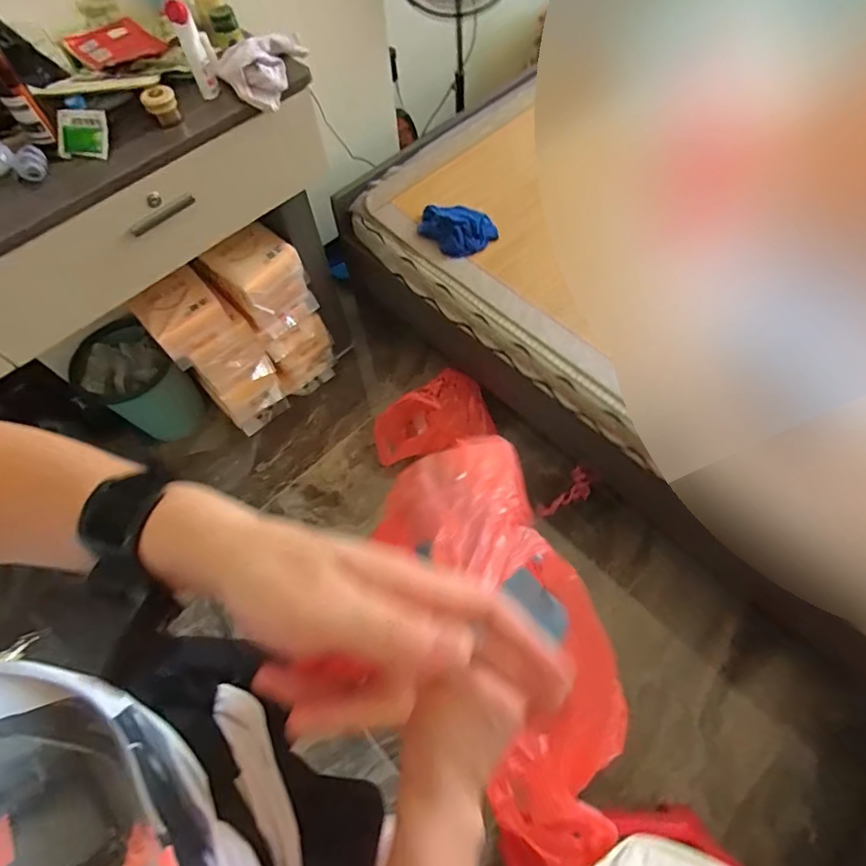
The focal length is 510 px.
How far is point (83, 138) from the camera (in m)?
0.790
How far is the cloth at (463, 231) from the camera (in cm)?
122.9
